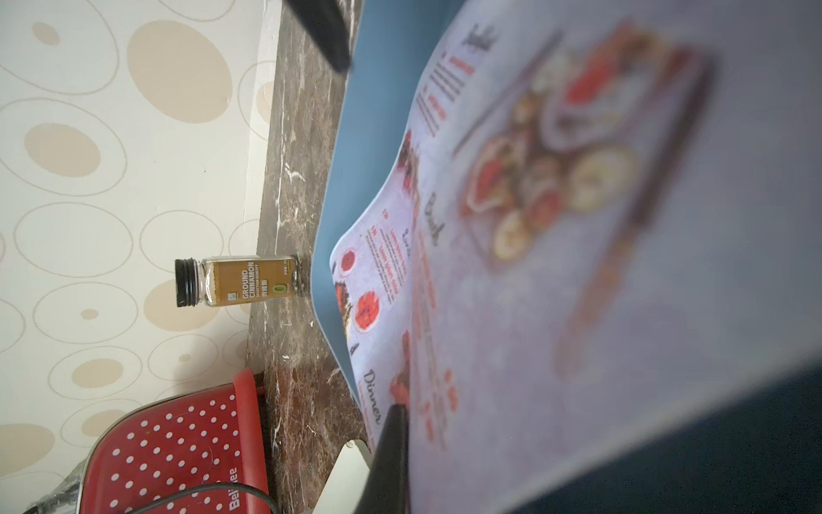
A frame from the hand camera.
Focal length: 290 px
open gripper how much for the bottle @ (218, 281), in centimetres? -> 4.4 centimetres
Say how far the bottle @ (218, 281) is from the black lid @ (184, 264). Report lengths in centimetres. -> 3.0 centimetres
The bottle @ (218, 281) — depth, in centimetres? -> 27.0 centimetres
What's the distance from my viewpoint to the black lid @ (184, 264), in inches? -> 10.3 inches
